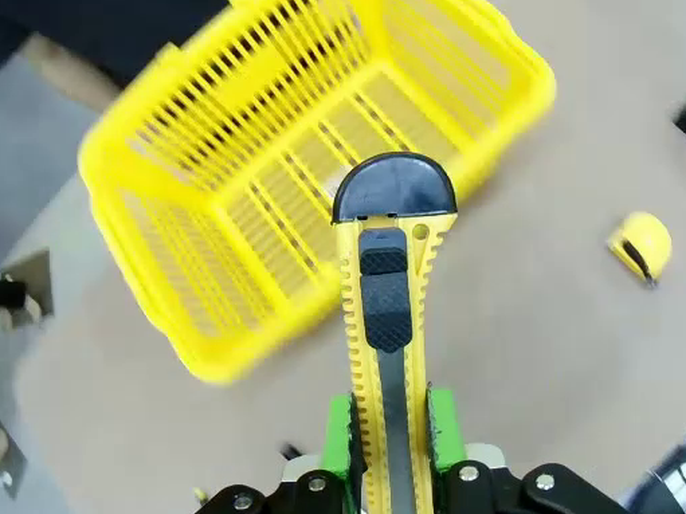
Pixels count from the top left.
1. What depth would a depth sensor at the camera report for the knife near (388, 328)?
134 millimeters
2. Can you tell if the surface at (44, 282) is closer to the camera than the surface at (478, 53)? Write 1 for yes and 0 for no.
0
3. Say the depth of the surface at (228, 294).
464 millimeters
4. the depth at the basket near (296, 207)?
545 millimeters
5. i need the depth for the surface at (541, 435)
445 millimeters
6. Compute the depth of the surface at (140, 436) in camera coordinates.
561 millimeters
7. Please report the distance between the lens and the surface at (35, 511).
1626 millimeters
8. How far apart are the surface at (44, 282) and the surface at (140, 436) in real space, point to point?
1565 millimeters
